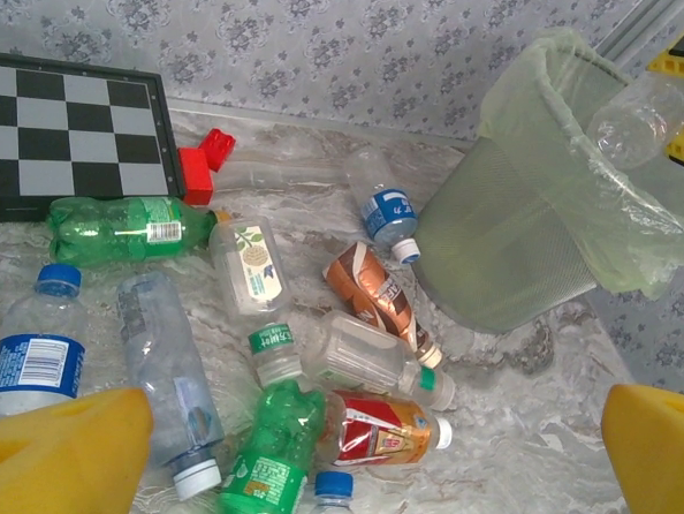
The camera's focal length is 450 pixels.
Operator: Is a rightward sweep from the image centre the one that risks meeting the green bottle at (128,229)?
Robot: no
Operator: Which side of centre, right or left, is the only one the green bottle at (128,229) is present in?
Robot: left
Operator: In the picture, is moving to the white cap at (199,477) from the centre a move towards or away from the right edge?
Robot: away from
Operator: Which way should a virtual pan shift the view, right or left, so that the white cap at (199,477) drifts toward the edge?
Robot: right
